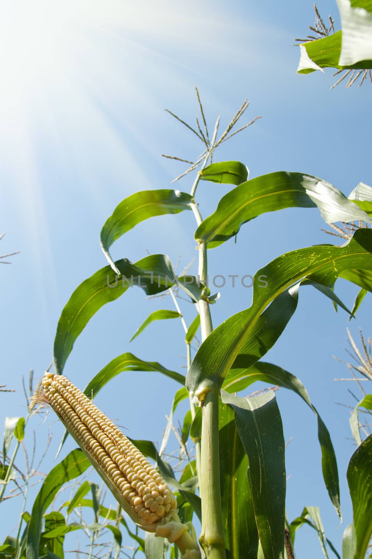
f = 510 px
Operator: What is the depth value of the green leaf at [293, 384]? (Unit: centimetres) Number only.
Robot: 97.9
